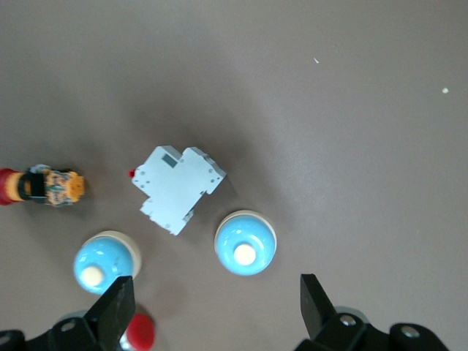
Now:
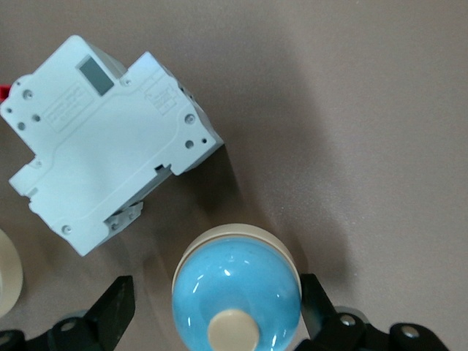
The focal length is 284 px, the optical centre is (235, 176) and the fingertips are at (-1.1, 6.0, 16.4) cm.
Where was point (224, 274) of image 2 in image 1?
[237, 232]
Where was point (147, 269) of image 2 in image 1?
[200, 239]
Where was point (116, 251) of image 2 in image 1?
[184, 235]
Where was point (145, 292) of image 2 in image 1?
[201, 249]
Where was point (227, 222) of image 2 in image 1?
[234, 210]
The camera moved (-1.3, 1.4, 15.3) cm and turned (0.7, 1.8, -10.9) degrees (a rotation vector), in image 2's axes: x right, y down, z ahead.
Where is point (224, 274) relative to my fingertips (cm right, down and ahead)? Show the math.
In image 1: (237, 232)
Lens distortion: small
Corrected for the turn = (237, 232) rotated by (-0.7, -1.8, 10.9) degrees = (217, 234)
Disparity in y = 234 - 274 = -40 px
Pixels from centre = 234 - 176 = 58 px
Depth = (focal length * move down - pixels from centre * move ahead) / disparity = (284 * 1.4 - 58 * 15.3) / (-40) = (397.6 - 887.4) / (-40) = -489.8 / (-40) = 12.2 cm
Right of the camera = (x - centre x) * depth / focal length = (224 - 235) * 12.2 / 284 = -0.5 cm
Down from the camera = (y - centre y) * depth / focal length = (274 - 176) * 12.2 / 284 = 4.2 cm
From the fingertips = (right, down, depth) - fingertips = (-0.5, 4.2, 12.2) - (-1.1, 6.0, 16.4) = (0.6, -1.8, -4.2) cm
Would the fingertips close on that exact spot? no
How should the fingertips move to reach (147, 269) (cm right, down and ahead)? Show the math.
In image 1: (200, 239)
Lens distortion: small
Corrected for the turn = (200, 239) rotated by (-0.7, -1.8, 10.9) degrees = (179, 234)
Disparity in y = 234 - 269 = -35 px
Pixels from centre = 234 - 176 = 58 px
Depth = (focal length * move down - pixels from centre * move ahead) / disparity = (284 * 1.4 - 58 * 15.3) / (-35) = (397.6 - 887.4) / (-35) = -489.8 / (-35) = 14.0 cm
Right of the camera = (x - centre x) * depth / focal length = (147 - 235) * 14.0 / 284 = -4.3 cm
Down from the camera = (y - centre y) * depth / focal length = (269 - 176) * 14.0 / 284 = 4.6 cm
From the fingertips = (right, down, depth) - fingertips = (-4.3, 4.6, 14.0) - (-1.1, 6.0, 16.4) = (-3.2, -1.4, -2.4) cm
Would the fingertips close on that exact spot? maybe
